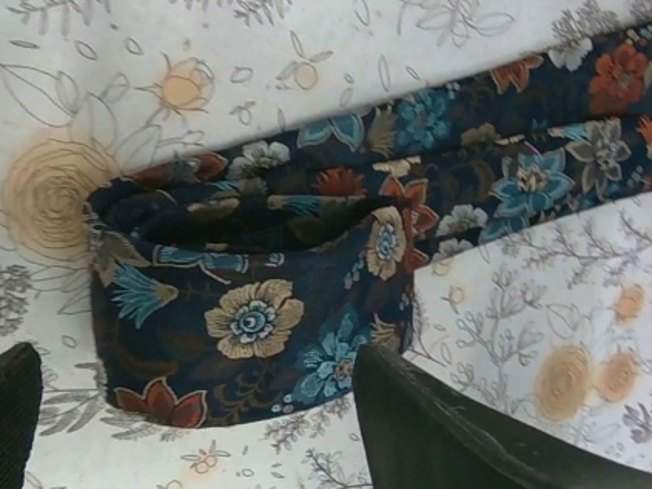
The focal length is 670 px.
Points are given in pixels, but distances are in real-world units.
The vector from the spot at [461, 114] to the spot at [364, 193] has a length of 6.1 centimetres.
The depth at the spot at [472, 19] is 28.5 centimetres.
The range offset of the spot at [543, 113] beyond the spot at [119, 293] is 13.8 centimetres.
